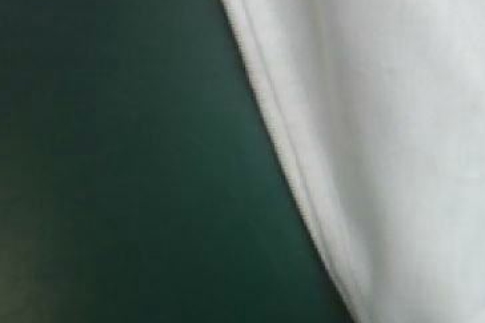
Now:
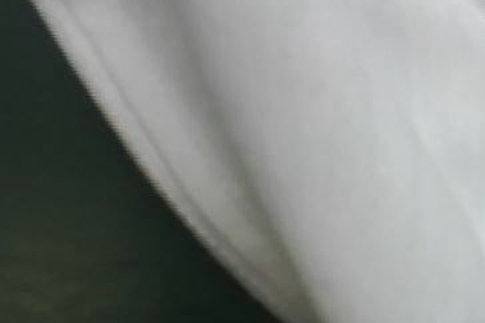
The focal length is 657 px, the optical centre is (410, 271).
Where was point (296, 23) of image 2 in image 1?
out of view
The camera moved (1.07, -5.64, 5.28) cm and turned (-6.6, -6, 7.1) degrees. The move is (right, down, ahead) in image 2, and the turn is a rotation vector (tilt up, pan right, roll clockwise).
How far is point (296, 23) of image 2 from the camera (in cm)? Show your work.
In image 1: out of view, so can't triangulate
Depth ~ 10.5 cm
